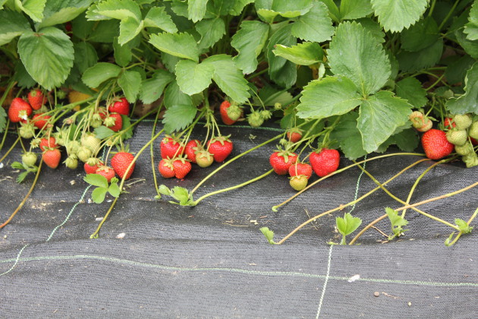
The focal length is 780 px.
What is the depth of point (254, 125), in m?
1.042
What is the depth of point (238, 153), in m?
1.040
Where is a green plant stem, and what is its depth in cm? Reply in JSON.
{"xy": [347, 204], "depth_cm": 88.1}
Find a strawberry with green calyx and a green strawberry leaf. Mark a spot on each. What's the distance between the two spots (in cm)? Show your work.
Strawberry with green calyx: pixel (436, 144), depth ≈ 93.2 cm
Green strawberry leaf: pixel (359, 58), depth ≈ 86.8 cm
Difference in the image plane ≈ 14.0 cm
Depth difference = 93.2 - 86.8 = 6.4 cm
Straight-line distance = √(difference in the image plane² + depth difference²) = √(14.0² + 6.4²) = 15.4 cm
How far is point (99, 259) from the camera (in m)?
0.817
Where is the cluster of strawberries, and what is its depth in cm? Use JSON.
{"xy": [190, 154], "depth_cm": 101.1}
